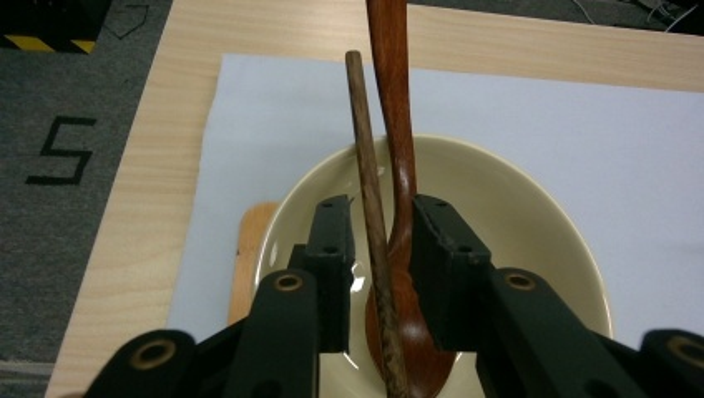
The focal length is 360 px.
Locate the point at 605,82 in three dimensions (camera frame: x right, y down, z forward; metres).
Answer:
(0.216, -0.100, 0.303)

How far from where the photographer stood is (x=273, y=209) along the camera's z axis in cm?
19.4

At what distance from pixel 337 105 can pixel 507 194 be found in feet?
0.421

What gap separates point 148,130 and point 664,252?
1.084 ft

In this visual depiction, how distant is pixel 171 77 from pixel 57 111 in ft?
3.127

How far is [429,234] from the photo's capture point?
8.8cm

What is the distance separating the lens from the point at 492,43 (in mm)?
307

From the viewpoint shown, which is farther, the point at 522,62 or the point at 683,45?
the point at 683,45

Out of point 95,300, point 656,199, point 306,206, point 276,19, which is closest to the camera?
point 306,206

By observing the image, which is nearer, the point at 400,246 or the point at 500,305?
the point at 500,305

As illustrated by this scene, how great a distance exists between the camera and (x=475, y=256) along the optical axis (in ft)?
0.242

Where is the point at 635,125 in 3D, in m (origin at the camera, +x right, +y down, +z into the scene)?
(0.205, -0.054, 0.258)

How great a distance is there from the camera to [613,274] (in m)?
0.205

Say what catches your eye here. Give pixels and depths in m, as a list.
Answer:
- brown spoon (397, 125): 0.135 m
- bowl (498, 206): 0.156 m
- thin wooden chopstick (371, 191): 0.108 m

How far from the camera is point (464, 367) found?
0.532ft

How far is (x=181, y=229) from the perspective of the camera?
0.679 ft

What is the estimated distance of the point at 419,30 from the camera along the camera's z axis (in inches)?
11.93

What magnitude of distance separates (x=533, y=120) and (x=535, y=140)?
0.017 meters
